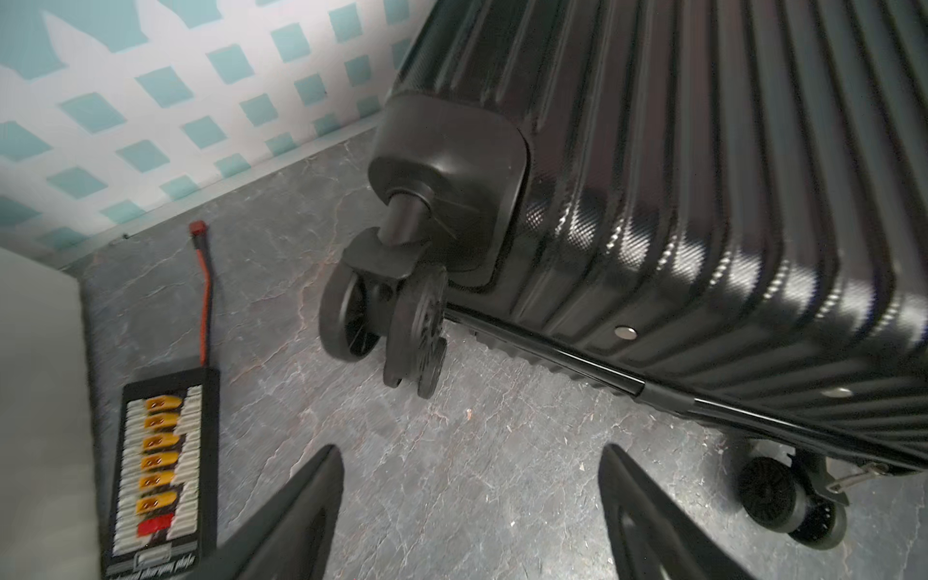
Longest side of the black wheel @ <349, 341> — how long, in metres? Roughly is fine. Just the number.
0.04
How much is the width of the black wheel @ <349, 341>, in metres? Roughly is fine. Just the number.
0.02
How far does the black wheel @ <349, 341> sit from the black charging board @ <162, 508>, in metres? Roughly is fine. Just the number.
0.26
